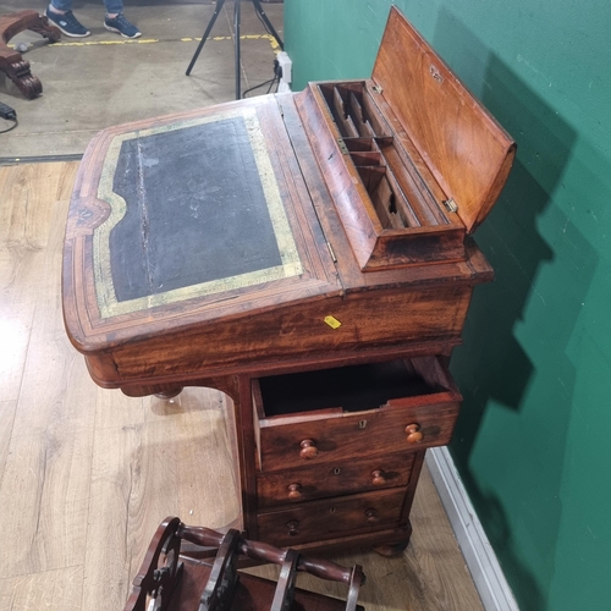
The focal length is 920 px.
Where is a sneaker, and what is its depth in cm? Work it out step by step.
Location: (67, 23)
Endpoints: (47, 11), (88, 34)
Span in pixels = sqrt((88 - 47)**2 + (34 - 11)**2) = 47 px
Actual span ~ 24.6 cm
Distance from the camera = focal length * actual span / span in pixels = 920 * 24.6 / 47 = 481.5 cm
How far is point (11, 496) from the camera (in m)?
2.074
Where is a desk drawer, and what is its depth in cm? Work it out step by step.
Location: (353, 413)
Endpoints: (256, 428), (461, 398)
Span in pixels = sqrt((461 - 256)**2 + (428 - 398)**2) = 207 px
Actual span ~ 35.3 cm
Distance from the camera = focal length * actual span / span in pixels = 920 * 35.3 / 207 = 156.9 cm
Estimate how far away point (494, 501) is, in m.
1.856
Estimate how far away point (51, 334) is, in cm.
251.2
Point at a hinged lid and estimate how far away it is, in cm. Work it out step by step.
Location: (444, 121)
Endpoints: (387, 23), (493, 204)
Span in pixels = sqrt((493 - 387)**2 + (204 - 23)**2) = 210 px
Actual span ~ 34.5 cm
Distance from the camera = focal length * actual span / span in pixels = 920 * 34.5 / 210 = 151.1 cm
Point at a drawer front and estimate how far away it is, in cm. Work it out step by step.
Location: (356, 434)
Endpoints: (260, 449), (456, 417)
Span in pixels = sqrt((456 - 260)**2 + (449 - 417)**2) = 199 px
Actual span ~ 33.4 cm
Distance from the camera = focal length * actual span / span in pixels = 920 * 33.4 / 199 = 154.4 cm
